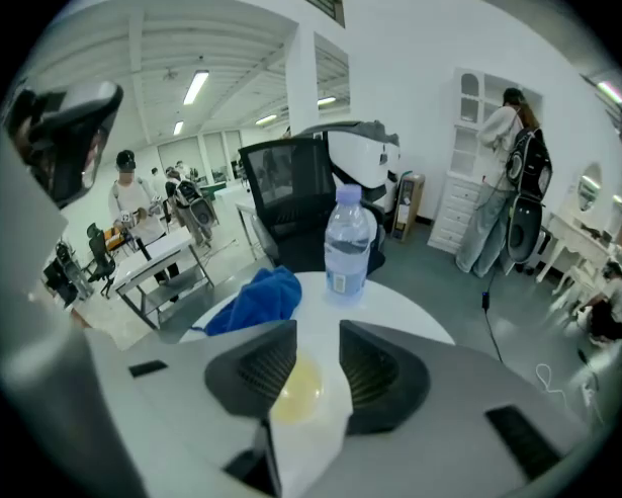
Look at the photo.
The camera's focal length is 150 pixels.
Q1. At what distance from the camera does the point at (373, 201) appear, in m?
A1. 0.943

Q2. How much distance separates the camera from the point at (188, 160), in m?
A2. 4.132

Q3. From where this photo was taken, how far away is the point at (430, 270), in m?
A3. 1.125

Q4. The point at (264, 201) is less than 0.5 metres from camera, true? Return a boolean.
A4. false

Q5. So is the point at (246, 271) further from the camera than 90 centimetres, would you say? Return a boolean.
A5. true

